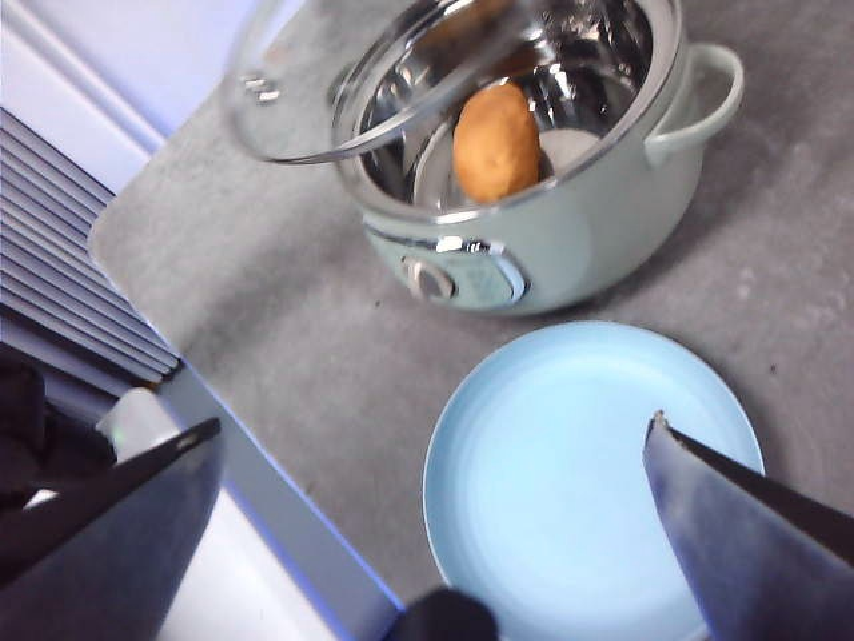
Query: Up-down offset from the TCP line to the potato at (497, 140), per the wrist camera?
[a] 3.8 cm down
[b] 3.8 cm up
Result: b
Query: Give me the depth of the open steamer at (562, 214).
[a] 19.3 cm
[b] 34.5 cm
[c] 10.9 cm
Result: b
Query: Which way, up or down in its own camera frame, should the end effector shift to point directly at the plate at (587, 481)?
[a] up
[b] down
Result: b
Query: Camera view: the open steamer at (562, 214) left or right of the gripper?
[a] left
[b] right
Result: b
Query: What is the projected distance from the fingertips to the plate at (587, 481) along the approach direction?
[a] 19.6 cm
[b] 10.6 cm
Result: a
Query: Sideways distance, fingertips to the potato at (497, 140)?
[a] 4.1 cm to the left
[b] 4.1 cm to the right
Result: b
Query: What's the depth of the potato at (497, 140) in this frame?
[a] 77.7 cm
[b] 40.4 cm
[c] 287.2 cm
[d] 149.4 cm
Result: b
